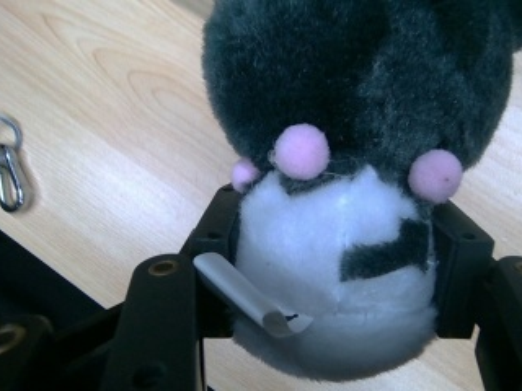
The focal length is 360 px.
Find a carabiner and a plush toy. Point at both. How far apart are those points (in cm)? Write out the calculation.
Carabiner: pixel (10, 176), depth ~ 23.8 cm
Plush toy: pixel (358, 85), depth ~ 6.8 cm
Gap across the image ~ 20.6 cm
Depth gap = 23.8 - 6.8 = 17.0 cm
Total distance = sqrt(gap across the image**2 + depth gap**2) = sqrt(20.6**2 + 17.0**2) = 26.7 cm
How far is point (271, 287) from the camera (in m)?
0.076
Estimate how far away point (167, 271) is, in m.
0.072
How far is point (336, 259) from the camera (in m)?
0.072
